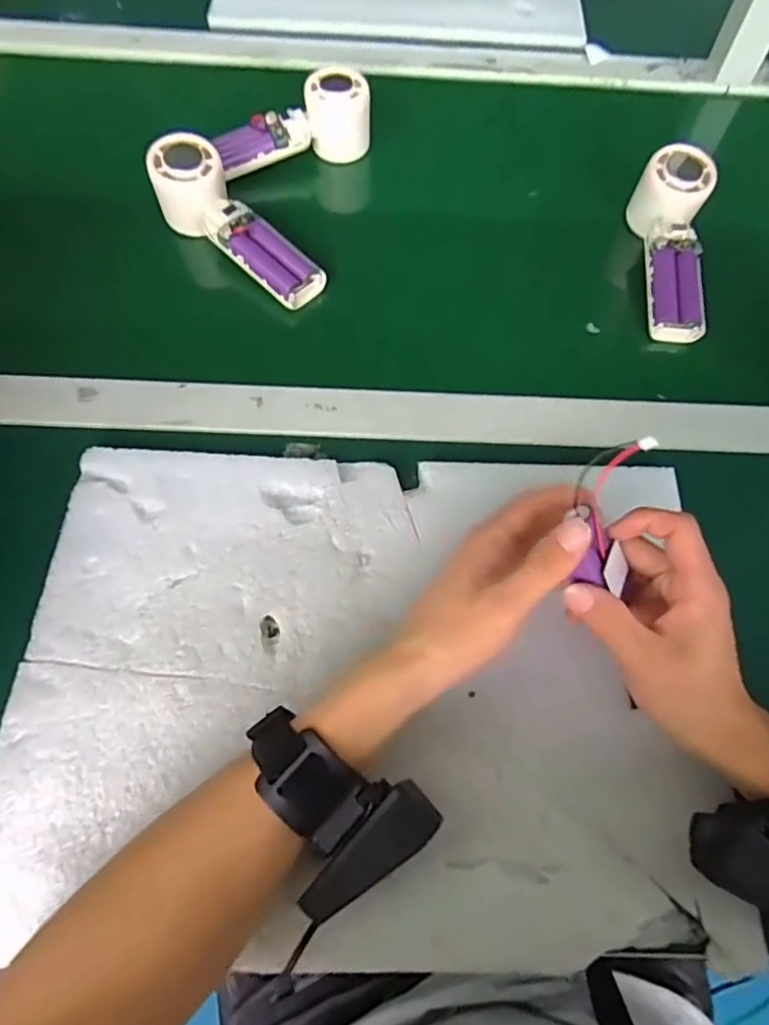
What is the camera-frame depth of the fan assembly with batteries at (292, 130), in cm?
52.5
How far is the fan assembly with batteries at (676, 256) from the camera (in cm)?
48.8
